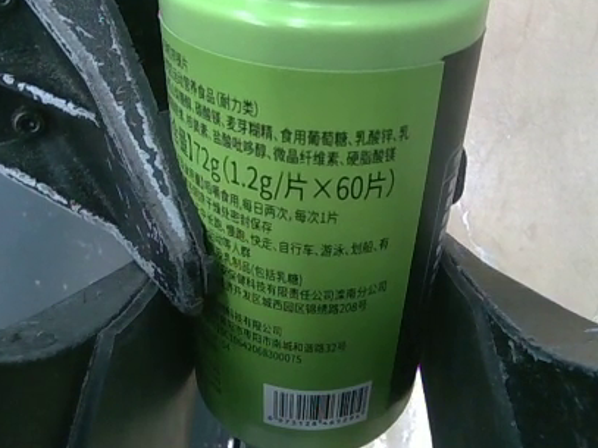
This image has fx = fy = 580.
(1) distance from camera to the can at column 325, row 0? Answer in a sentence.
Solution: I'd say 70 mm.
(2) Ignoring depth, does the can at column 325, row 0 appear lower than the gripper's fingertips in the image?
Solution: No.
